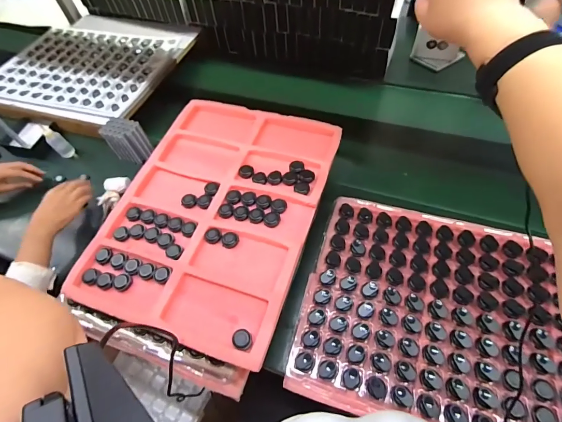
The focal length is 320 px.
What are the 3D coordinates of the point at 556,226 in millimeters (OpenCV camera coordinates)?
(219, 12, 252)

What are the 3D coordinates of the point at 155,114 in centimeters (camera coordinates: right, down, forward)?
(-39.9, -30.7, 101.7)

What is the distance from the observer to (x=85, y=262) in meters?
0.582

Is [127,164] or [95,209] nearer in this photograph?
[95,209]

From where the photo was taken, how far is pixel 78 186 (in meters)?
0.705

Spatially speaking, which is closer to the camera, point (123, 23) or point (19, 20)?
point (123, 23)

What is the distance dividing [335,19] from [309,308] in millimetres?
765

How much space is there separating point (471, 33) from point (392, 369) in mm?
455

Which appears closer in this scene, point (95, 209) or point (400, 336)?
point (400, 336)

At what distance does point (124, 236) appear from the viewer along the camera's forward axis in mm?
602

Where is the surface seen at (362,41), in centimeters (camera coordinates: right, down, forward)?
(22.6, -46.5, 87.9)

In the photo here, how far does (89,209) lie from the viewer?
786mm

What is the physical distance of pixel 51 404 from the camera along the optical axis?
0.131 metres

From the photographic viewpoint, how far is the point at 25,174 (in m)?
0.766

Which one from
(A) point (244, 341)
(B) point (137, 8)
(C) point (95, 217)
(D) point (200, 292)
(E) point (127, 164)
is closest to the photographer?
(A) point (244, 341)

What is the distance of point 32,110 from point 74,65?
0.193 meters

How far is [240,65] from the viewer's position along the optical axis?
1.099 metres

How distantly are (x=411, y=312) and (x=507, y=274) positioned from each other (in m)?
0.181

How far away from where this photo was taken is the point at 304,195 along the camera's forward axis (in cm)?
61.0

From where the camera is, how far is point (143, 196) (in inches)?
25.61

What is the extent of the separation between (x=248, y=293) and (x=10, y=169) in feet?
2.156

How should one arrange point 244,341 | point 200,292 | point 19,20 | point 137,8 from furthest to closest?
1. point 19,20
2. point 137,8
3. point 200,292
4. point 244,341

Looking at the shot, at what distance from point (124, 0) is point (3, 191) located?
737 millimetres
